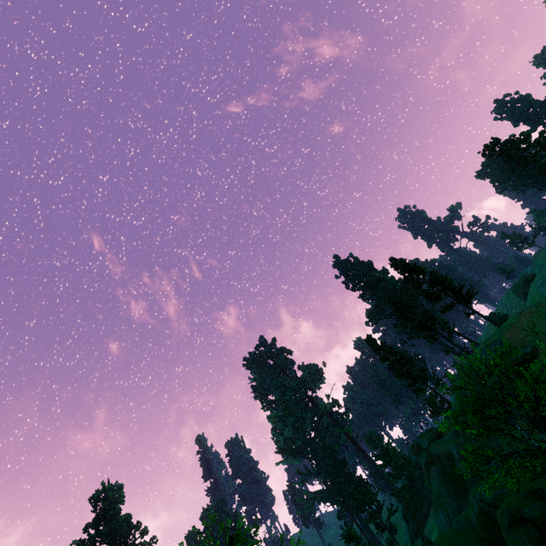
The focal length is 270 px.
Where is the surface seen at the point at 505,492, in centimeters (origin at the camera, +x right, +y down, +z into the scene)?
(1992, 1882, 2339)

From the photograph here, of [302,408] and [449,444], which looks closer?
[449,444]

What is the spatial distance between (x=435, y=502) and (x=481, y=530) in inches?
516

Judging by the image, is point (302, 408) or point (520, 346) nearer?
point (520, 346)

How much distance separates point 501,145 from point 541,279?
3133 centimetres

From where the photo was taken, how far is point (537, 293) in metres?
58.5

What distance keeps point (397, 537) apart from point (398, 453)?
2675cm

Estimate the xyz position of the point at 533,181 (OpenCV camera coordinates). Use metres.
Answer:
(67.25, -23.66, 70.44)

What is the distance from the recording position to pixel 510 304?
73562 mm

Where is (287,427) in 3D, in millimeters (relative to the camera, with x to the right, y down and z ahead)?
(3896, 42858, 75562)

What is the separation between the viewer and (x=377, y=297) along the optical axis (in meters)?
69.8

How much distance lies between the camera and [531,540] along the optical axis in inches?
771

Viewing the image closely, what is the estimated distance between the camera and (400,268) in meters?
41.7

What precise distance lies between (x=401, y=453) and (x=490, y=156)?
62453 millimetres

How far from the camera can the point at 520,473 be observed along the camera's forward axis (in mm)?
24344

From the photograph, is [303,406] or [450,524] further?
[303,406]

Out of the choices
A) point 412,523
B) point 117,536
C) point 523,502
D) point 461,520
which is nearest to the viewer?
point 523,502

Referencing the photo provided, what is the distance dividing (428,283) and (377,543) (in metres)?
67.3

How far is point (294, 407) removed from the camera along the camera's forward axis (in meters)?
75.2

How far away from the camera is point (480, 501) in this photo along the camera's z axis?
24.4 metres

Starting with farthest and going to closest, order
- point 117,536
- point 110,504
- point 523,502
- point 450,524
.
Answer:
point 110,504 > point 117,536 > point 450,524 > point 523,502

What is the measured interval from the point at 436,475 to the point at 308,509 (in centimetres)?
5190

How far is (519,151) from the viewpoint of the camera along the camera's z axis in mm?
48781
